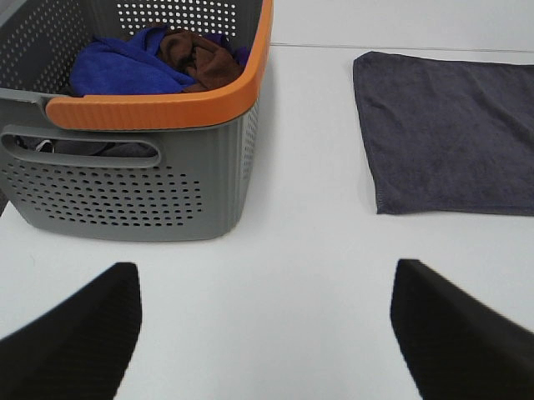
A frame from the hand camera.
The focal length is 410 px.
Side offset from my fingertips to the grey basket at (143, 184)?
10.1 centimeters to the left
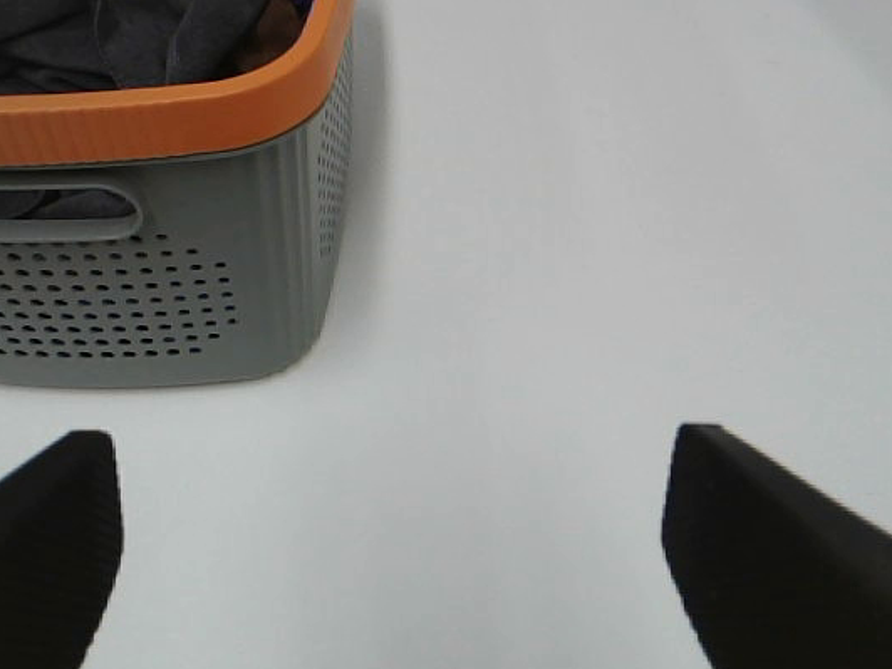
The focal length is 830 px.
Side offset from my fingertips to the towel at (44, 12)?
18.5 centimeters to the left
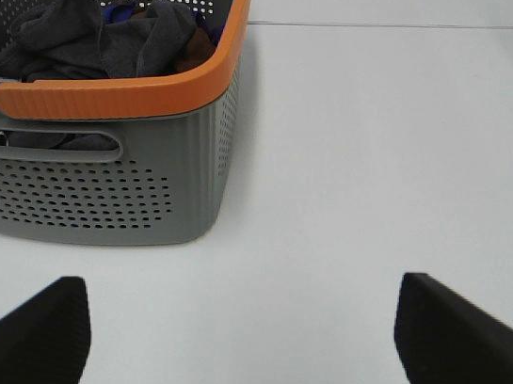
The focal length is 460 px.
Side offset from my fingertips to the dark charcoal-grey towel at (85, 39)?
15.2 centimeters to the left
